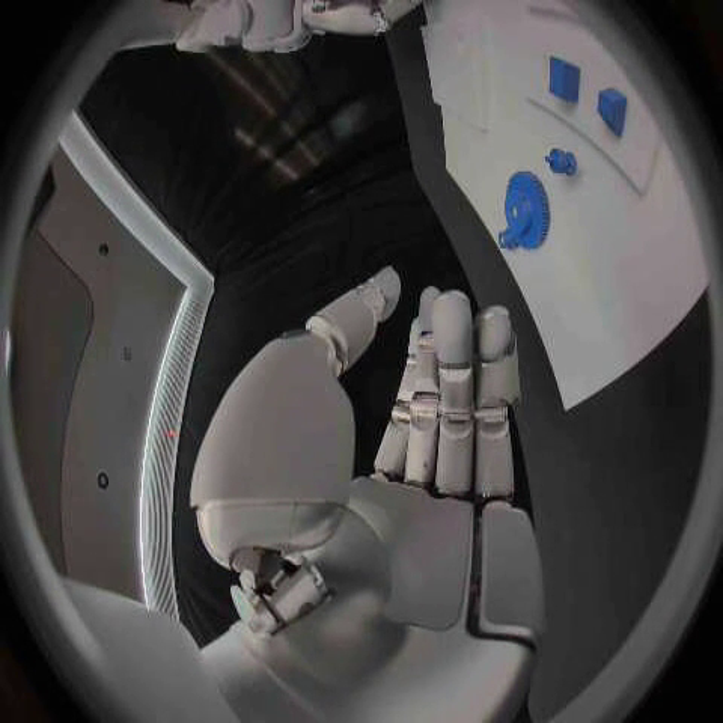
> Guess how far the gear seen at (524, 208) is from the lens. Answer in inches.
about 5.0in
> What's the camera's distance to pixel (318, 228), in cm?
about 118.1cm
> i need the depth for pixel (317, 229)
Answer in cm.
about 118.3cm
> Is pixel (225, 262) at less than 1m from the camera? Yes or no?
no
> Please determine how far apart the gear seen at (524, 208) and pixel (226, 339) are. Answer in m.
about 1.592m
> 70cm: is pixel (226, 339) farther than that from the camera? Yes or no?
yes
